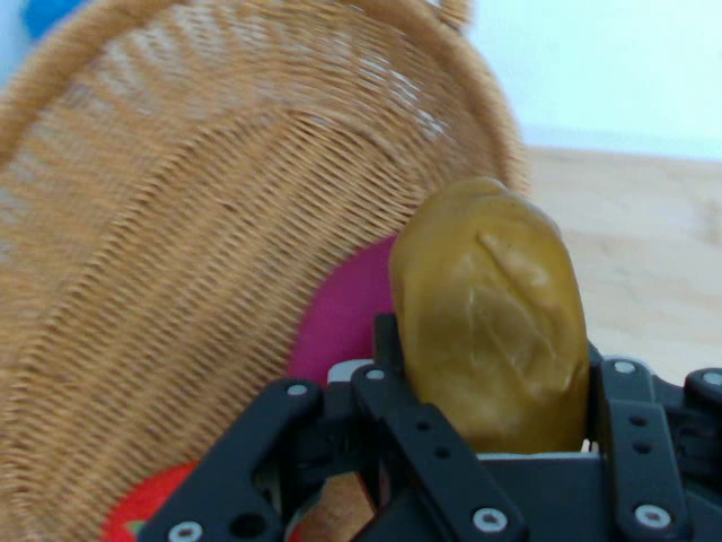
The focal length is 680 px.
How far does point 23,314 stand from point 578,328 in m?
0.323

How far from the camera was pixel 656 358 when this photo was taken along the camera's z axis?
1.066 ft

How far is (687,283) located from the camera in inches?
13.07

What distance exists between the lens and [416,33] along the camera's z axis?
13.14 inches

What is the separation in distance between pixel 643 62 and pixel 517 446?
11.57 inches

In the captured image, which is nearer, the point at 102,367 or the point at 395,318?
the point at 395,318

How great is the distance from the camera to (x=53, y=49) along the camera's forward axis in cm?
35.4

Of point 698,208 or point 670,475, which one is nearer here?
point 670,475

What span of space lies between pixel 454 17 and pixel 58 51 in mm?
203

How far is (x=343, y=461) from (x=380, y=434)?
0.023 metres

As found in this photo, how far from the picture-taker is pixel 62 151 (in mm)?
375

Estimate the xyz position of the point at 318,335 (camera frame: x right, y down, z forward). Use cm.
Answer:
(-1.9, 2.9, 30.4)

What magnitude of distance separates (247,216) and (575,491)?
0.948 feet

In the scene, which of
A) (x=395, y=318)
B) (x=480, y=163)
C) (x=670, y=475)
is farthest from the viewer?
(x=480, y=163)

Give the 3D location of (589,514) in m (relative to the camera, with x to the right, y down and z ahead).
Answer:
(0.034, 0.036, 0.103)

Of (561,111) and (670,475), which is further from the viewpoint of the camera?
(561,111)

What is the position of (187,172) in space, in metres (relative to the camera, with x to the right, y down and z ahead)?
(-0.098, -0.055, 0.387)

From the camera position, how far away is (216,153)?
1.271ft

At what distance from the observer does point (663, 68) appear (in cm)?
36.5

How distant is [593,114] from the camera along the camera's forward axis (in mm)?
364

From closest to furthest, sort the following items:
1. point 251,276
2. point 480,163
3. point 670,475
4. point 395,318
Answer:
point 670,475 < point 395,318 < point 480,163 < point 251,276

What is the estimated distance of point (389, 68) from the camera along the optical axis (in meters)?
0.355

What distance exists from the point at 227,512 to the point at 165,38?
33.2 cm
